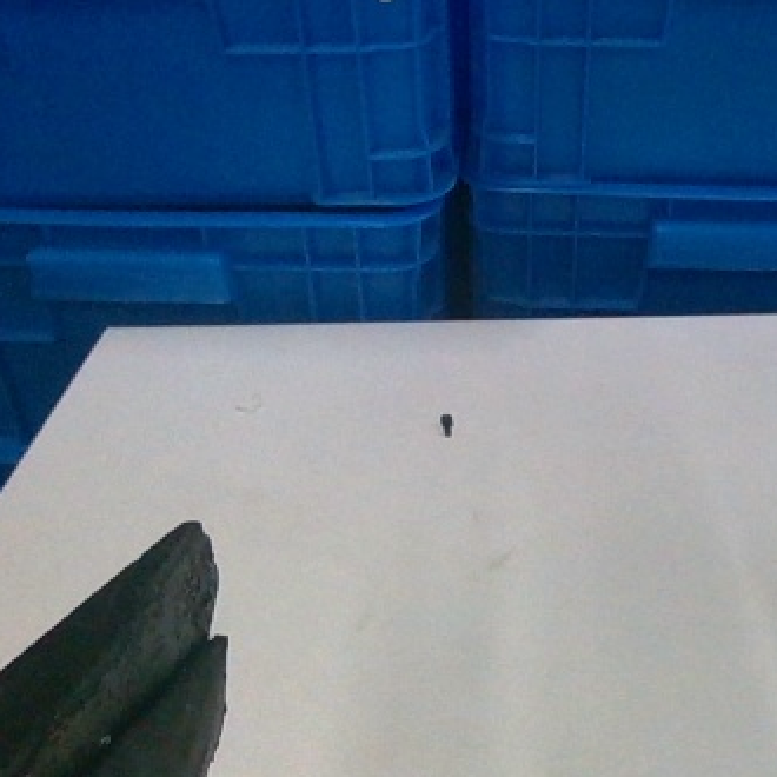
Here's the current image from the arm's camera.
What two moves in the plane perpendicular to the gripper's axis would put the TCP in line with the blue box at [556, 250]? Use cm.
Right by 0.8 centimeters and down by 17.1 centimeters.
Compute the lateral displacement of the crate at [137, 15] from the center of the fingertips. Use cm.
Left by 18.7 centimeters.
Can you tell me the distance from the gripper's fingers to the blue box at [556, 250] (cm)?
44.9 centimeters.
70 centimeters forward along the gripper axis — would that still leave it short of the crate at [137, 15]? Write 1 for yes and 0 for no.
0
